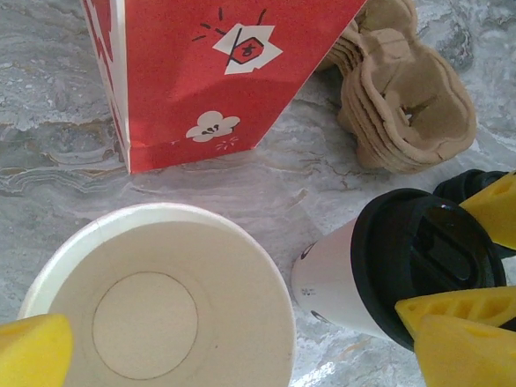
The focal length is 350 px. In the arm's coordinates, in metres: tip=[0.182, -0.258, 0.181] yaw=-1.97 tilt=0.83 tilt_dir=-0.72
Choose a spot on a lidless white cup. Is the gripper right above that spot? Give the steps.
Lidless white cup: pixel (159, 318)
Going straight down, the gripper lands at: (175, 327)
Gap right in the image ≈ -0.010 m
Gap up in the image ≈ 0.005 m
Image right, in the arm's axes = (cos(yaw), sin(yaw)) = (cos(-1.97), sin(-1.97)) = (-0.389, -0.921)
Image up, in the arm's axes = (-sin(yaw), cos(yaw)) = (0.921, -0.389)
Move = gap right × image right + gap up × image up = -0.010 × (-0.389, -0.921) + 0.005 × (0.921, -0.389) = (0.008, 0.007) m
Target = tip + move = (0.182, -0.258) + (0.008, 0.007) = (0.190, -0.251) m
Distance to move = √(0.008² + 0.007²) = 0.011 m
Lined up (within 0.02 m)? 0.011 < 0.02, so yes
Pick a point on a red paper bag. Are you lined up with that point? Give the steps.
Red paper bag: pixel (208, 71)
Going straight down, the gripper lands at: (175, 327)
Gap right in the image ≈ -0.004 m
Gap up in the image ≈ 0.120 m
Image right, in the arm's axes = (cos(yaw), sin(yaw)) = (cos(-1.97), sin(-1.97)) = (-0.389, -0.921)
Image up, in the arm's axes = (-sin(yaw), cos(yaw)) = (0.921, -0.389)
Move = gap right × image right + gap up × image up = -0.004 × (-0.389, -0.921) + 0.120 × (0.921, -0.389) = (0.112, -0.043) m
Target = tip + move = (0.182, -0.258) + (0.112, -0.043) = (0.294, -0.301) m
Distance to move = √(0.112² + (-0.043)²) = 0.120 m
Lined up (within 0.02 m)? 0.120 ≥ 0.02, so no
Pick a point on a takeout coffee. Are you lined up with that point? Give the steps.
Takeout coffee: pixel (375, 274)
Going straight down, the gripper lands at: (175, 327)
Gap right in the image ≈ 0.089 m
Gap up in the image ≈ 0.026 m
Image right, in the arm's axes = (cos(yaw), sin(yaw)) = (cos(-1.97), sin(-1.97)) = (-0.389, -0.921)
Image up, in the arm's axes = (-sin(yaw), cos(yaw)) = (0.921, -0.389)
Move = gap right × image right + gap up × image up = 0.089 × (-0.389, -0.921) + 0.026 × (0.921, -0.389) = (-0.011, -0.092) m
Target = tip + move = (0.182, -0.258) + (-0.011, -0.092) = (0.171, -0.350) m
Distance to move = √((-0.011)² + (-0.092)²) = 0.093 m
Lined up (within 0.02 m)? 0.093 ≥ 0.02, so no
